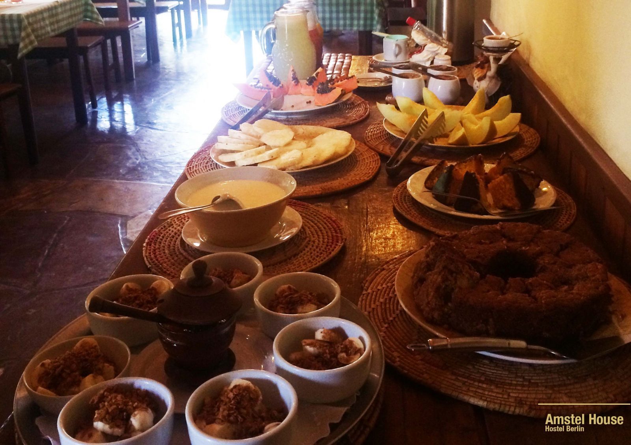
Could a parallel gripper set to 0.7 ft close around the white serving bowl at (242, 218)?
Yes
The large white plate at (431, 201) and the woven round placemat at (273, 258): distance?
1.1 ft
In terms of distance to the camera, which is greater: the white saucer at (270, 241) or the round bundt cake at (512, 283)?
The white saucer
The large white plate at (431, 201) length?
0.9 ft
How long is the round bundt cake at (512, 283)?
0.9 ft
